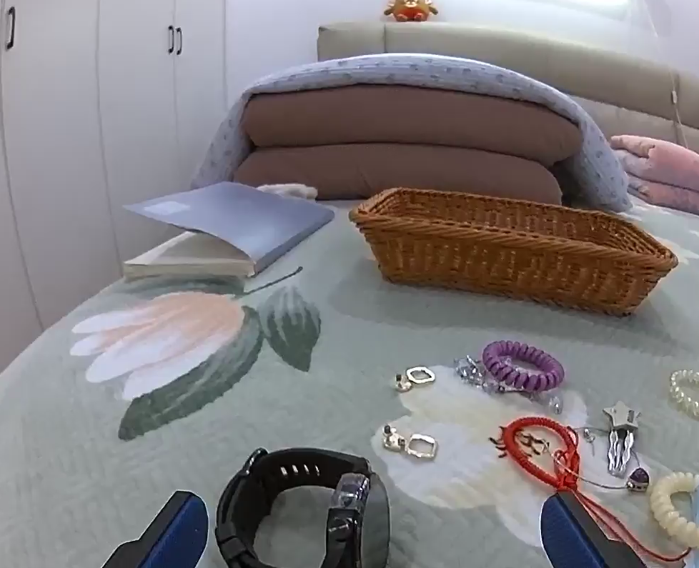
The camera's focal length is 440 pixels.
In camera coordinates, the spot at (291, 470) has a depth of 0.17 m.
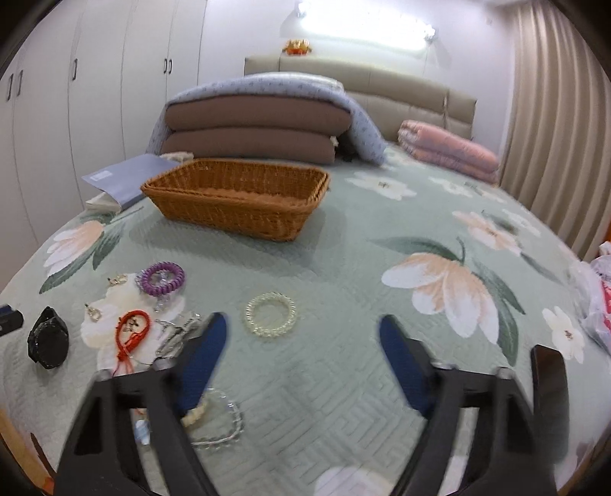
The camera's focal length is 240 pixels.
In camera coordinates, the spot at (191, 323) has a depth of 0.19 m.
